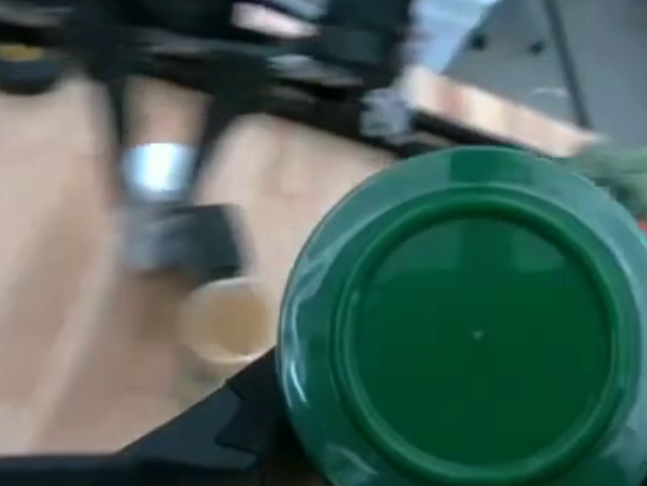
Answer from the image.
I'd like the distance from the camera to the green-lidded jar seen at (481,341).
2.4 in
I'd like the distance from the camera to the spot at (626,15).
135.9 in
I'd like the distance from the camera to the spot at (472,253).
2.5 in
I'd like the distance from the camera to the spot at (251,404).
2.8 in
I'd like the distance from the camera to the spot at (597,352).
2.3 in
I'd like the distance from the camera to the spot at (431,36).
66.8 in
